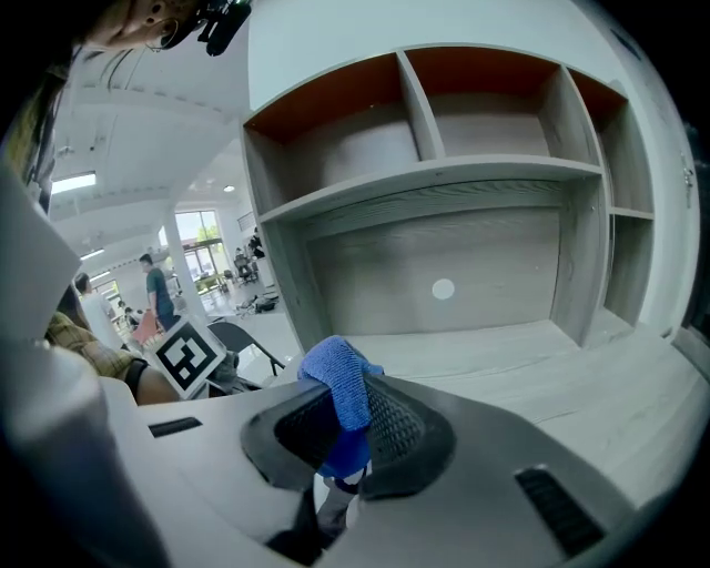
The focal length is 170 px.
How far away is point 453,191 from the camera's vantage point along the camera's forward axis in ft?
0.857

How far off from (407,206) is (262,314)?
2.423 meters

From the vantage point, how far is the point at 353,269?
0.396 meters

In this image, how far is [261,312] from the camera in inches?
86.42

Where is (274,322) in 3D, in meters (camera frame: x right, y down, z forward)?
(-0.994, 0.436, 1.939)

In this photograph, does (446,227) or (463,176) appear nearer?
(463,176)

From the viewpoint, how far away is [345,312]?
0.442 meters

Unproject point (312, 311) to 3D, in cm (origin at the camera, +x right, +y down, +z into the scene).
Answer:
(-10.4, 5.9, 40.3)

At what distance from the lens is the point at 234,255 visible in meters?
4.271

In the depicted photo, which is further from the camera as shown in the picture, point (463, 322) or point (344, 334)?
point (344, 334)

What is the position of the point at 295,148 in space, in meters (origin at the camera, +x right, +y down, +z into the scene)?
(-0.145, -0.343, 0.328)

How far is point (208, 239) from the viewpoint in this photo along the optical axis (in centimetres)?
373.8

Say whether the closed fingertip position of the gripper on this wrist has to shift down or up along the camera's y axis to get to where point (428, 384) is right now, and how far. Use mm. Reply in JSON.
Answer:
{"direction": "down", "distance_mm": 117}

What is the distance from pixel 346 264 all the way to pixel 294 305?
153mm

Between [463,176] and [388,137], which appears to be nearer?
[463,176]

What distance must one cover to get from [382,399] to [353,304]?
0.353m

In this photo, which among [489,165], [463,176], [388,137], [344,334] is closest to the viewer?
[489,165]

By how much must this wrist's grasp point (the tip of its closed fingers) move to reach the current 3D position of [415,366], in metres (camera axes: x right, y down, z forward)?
(0.128, 0.105, 0.196)

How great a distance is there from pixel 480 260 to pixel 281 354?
159.1cm

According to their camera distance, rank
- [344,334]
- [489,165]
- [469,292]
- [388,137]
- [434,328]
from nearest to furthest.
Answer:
1. [489,165]
2. [388,137]
3. [469,292]
4. [434,328]
5. [344,334]

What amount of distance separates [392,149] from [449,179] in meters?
0.144

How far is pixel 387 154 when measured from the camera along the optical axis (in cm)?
28.8

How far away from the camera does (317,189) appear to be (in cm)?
35.3

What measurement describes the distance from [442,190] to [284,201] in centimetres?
32.9

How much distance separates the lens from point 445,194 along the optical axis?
0.880ft

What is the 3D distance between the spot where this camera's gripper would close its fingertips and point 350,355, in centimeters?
1.6

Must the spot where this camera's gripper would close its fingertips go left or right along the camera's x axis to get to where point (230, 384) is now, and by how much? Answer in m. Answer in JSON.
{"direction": "left", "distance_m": 0.133}
